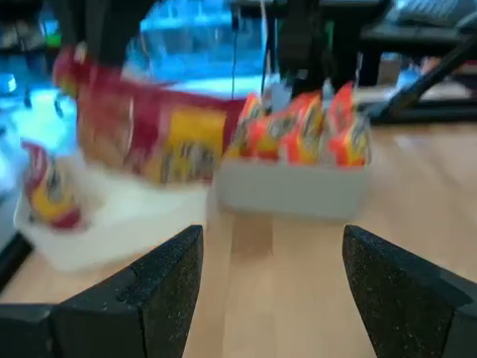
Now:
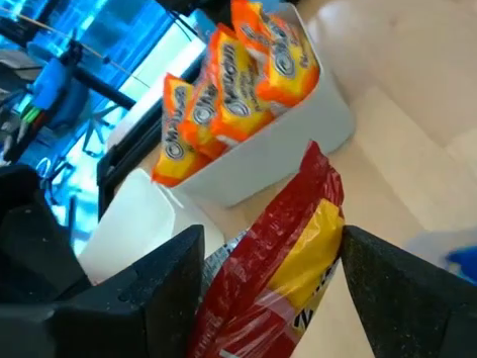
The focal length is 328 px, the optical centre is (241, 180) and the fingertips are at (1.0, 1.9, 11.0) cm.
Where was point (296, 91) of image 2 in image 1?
[350, 158]
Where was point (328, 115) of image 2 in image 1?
[351, 191]
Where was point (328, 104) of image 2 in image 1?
[357, 184]
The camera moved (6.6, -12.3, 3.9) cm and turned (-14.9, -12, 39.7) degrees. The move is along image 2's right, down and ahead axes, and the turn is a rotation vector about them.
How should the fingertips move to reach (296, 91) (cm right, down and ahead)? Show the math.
In image 1: (350, 158)
Lens distortion: small
Corrected for the turn = (350, 158) rotated by (14.9, 12, -39.7) degrees = (361, -35)
Disparity in y = -35 - 91 = -126 px
Pixels from centre = -35 - 180 = -215 px
Depth = (focal length * move down - pixels from centre * move ahead) / disparity = (328 * (-12.3) - (-215) * 3.9) / (-126) = (-4034.4 - (-838.5)) / (-126) = -3195.9 / (-126) = 25.4 cm
Right of the camera = (x - centre x) * depth / focal length = (296 - 241) * 25.4 / 328 = 4.3 cm
Down from the camera = (y - centre y) * depth / focal length = (91 - 180) * 25.4 / 328 = -6.9 cm
From the fingertips = (right, down, depth) - fingertips = (4.3, -6.9, 25.4) - (1.0, 1.9, 11.0) = (3.3, -8.8, 14.4) cm
Between the fingers? no
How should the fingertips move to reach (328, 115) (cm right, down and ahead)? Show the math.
In image 1: (351, 191)
Lens distortion: small
Corrected for the turn = (351, 191) rotated by (14.9, 12, -39.7) degrees = (385, -3)
Disparity in y = -3 - 115 = -118 px
Pixels from centre = -3 - 180 = -183 px
Depth = (focal length * move down - pixels from centre * move ahead) / disparity = (328 * (-12.3) - (-183) * 3.9) / (-118) = (-4034.4 - (-713.7)) / (-118) = -3320.7 / (-118) = 28.1 cm
Right of the camera = (x - centre x) * depth / focal length = (328 - 241) * 28.1 / 328 = 7.5 cm
Down from the camera = (y - centre y) * depth / focal length = (115 - 180) * 28.1 / 328 = -5.6 cm
From the fingertips = (right, down, depth) - fingertips = (7.5, -5.6, 28.1) - (1.0, 1.9, 11.0) = (6.5, -7.5, 17.1) cm
Between the fingers? no
